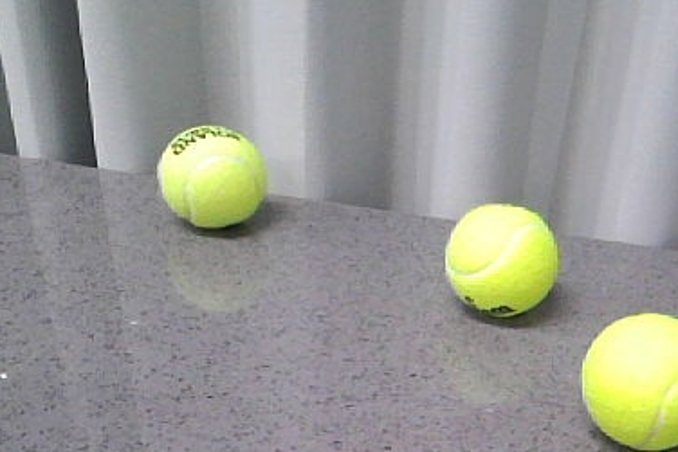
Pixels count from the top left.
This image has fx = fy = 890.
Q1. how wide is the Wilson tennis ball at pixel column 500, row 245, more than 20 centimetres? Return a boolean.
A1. False

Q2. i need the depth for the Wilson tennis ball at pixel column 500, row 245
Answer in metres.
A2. 0.505 metres

